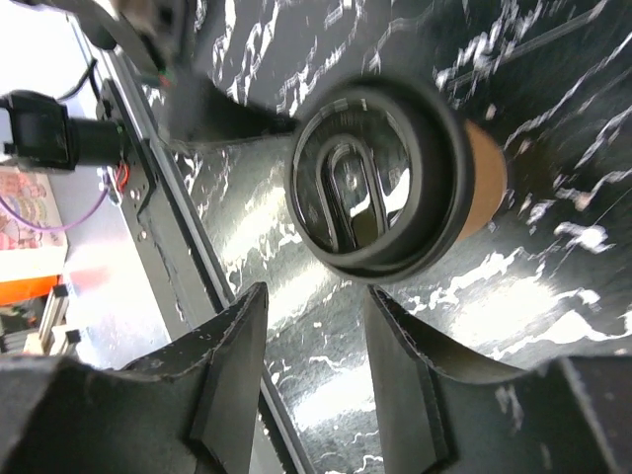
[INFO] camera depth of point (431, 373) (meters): 0.07
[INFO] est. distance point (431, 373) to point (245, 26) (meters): 0.36
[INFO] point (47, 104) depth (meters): 0.44
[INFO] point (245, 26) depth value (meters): 0.34
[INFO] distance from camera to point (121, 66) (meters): 0.52
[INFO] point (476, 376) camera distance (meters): 0.06
